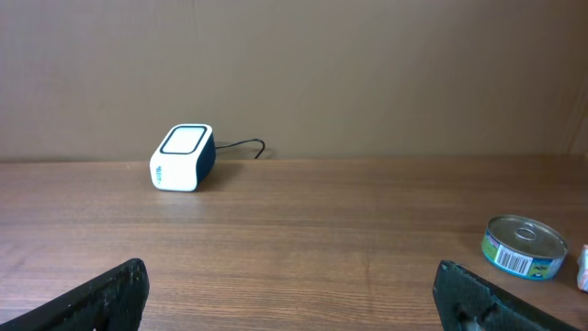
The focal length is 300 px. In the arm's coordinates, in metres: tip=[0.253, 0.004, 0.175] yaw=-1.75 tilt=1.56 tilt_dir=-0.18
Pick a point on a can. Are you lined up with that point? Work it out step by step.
Can: pixel (524, 245)
Where the gripper would land if lowered vertically: below the picture
Gap right in the picture ≈ 0.253 m
Gap up in the picture ≈ 0.191 m
Picture right, in the arm's axes = (cos(yaw), sin(yaw)) = (cos(-1.75), sin(-1.75)) = (-0.178, -0.984)
Picture up, in the arm's axes = (-sin(yaw), cos(yaw)) = (0.984, -0.178)
Move = gap right × picture right + gap up × picture up = 0.253 × (-0.178, -0.984) + 0.191 × (0.984, -0.178) = (0.143, -0.283) m
Goal = tip + move = (0.253, 0.004) + (0.143, -0.283) = (0.396, -0.279) m
Distance to move = √(0.143² + (-0.283)²) = 0.317 m
Lined up (within 0.02 m)? 0.317 ≥ 0.02, so no
